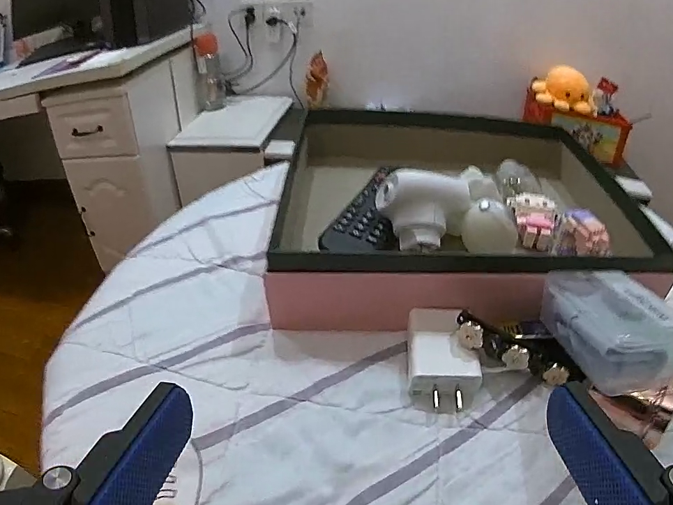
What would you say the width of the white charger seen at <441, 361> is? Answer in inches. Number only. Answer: 1.6
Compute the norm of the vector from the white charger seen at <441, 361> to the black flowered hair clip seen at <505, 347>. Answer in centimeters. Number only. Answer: 4.1
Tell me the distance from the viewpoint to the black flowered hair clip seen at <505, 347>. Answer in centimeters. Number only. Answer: 23.6
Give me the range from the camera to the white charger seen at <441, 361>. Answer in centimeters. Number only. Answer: 22.8
